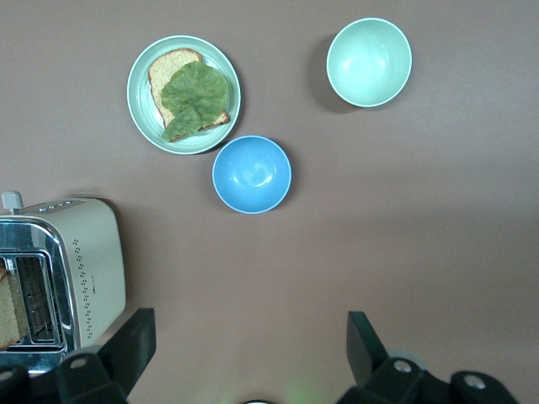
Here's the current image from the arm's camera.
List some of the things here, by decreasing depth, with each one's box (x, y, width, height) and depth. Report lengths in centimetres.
blue bowl: [212, 135, 79, 79], 60.1 cm
mint green plate: [127, 35, 114, 120], 58.4 cm
bread slice: [148, 48, 82, 81], 55.9 cm
green lettuce leaf: [161, 61, 67, 80], 55.8 cm
mint green bowl: [327, 18, 85, 89], 55.6 cm
white chrome toaster: [0, 191, 125, 182], 46.8 cm

